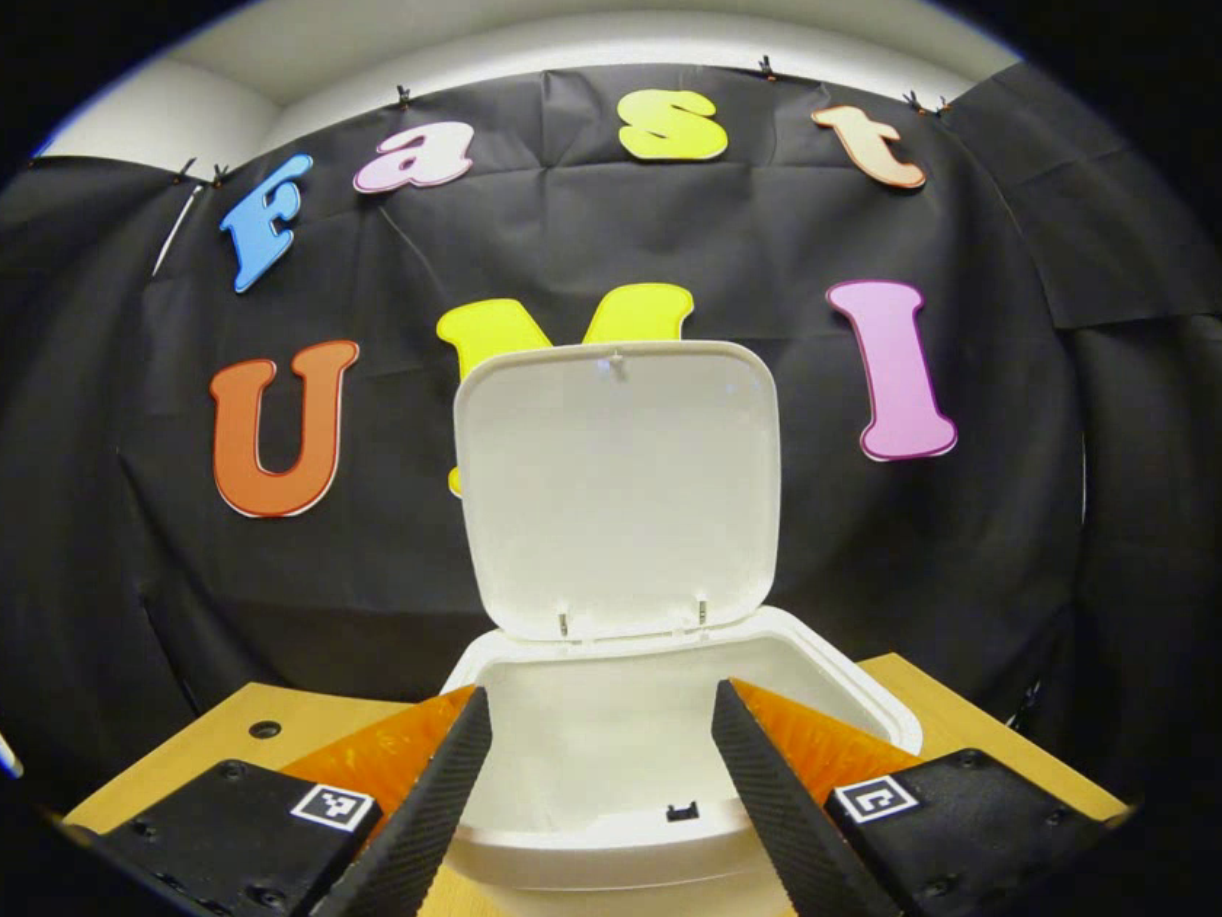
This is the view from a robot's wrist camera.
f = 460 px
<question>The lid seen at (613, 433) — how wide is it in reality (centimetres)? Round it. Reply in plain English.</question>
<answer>The width of the lid seen at (613, 433) is 17 cm.</answer>
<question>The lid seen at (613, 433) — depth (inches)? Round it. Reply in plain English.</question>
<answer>Along the camera's viewing axis, the lid seen at (613, 433) is 9 in out.</answer>
